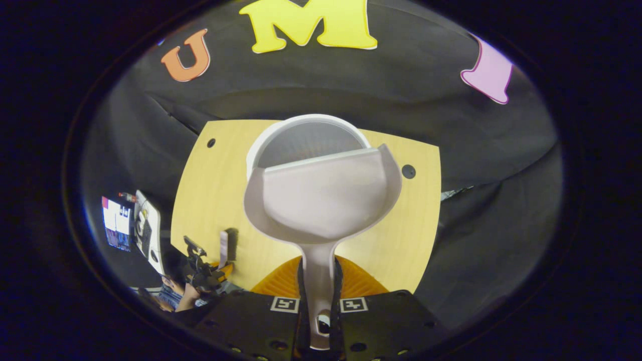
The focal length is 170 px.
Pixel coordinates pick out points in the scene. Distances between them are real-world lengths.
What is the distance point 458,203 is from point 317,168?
103.0 centimetres

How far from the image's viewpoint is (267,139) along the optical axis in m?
0.300

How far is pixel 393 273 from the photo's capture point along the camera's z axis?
39.7 cm

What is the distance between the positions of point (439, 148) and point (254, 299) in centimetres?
71.7

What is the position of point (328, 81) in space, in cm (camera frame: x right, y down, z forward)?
(1.8, -33.9, 38.0)

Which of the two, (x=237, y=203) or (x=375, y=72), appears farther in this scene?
(x=237, y=203)

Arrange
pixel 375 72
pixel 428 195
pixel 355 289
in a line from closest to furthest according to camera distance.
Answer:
pixel 355 289, pixel 375 72, pixel 428 195

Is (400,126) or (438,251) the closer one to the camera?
(400,126)

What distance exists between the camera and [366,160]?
19.9 centimetres

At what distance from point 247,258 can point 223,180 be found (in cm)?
34.1

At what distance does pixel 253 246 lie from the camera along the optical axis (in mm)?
467

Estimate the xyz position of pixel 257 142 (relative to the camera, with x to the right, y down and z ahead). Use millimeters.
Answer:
(-133, -98, 300)

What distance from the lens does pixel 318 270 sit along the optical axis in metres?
0.113

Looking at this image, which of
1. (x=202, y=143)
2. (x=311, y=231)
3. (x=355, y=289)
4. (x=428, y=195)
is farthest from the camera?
(x=202, y=143)

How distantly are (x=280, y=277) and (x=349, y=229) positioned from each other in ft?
0.313

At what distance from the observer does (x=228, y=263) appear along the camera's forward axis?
1.457 ft

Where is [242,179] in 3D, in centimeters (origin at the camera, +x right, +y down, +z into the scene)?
(-28.3, -1.9, 52.3)

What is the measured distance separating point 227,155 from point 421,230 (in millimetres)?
768

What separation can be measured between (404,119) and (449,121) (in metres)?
0.160

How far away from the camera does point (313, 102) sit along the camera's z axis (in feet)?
1.602

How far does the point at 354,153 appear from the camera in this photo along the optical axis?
20.4 cm

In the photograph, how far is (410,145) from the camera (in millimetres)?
506

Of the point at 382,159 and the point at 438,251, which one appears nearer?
the point at 382,159
